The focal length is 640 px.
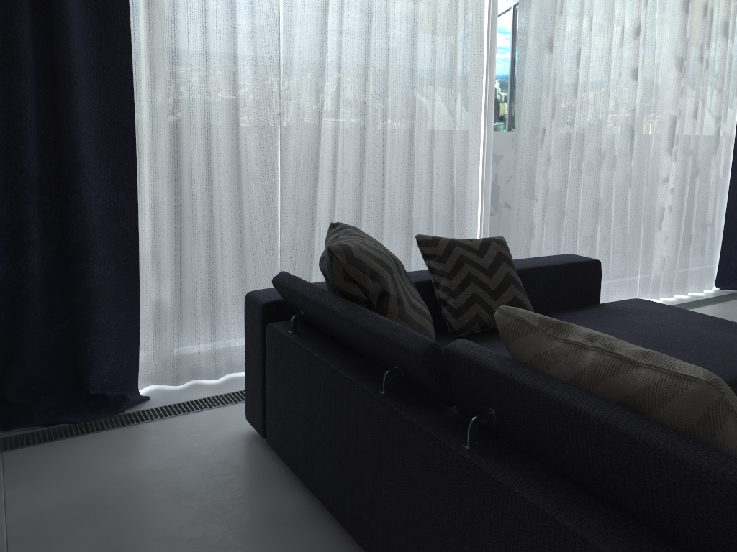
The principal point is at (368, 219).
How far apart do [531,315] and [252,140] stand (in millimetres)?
1707

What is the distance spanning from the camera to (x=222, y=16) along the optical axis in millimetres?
2514

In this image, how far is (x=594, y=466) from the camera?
103 cm

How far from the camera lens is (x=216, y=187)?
2.60 metres

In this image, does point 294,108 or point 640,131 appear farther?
point 640,131

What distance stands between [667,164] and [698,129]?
0.42 metres

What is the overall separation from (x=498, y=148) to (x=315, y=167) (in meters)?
1.26

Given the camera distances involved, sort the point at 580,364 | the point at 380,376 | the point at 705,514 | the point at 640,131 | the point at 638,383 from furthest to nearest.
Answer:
the point at 640,131 > the point at 380,376 > the point at 580,364 > the point at 638,383 > the point at 705,514

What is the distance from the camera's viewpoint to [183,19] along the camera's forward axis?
2464mm

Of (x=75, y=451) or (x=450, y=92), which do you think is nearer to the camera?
(x=75, y=451)

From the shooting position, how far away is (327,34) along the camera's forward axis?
8.83 feet

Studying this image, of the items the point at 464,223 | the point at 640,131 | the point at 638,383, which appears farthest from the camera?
the point at 640,131

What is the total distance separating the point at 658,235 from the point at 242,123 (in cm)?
276

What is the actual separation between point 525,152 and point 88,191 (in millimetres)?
2177

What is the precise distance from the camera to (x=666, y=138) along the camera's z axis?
393 centimetres

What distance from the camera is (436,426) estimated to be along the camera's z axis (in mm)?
1305

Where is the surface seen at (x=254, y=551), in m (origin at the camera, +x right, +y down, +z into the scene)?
(-0.28, 0.83, 1.58)

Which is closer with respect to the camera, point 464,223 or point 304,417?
point 304,417

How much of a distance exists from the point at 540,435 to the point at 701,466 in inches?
12.3

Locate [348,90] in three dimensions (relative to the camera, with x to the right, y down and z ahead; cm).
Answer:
(-9, -58, 287)

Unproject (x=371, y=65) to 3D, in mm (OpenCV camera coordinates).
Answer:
(11, -705, 2900)

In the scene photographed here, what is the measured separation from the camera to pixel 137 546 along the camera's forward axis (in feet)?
5.24

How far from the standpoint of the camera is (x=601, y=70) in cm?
357
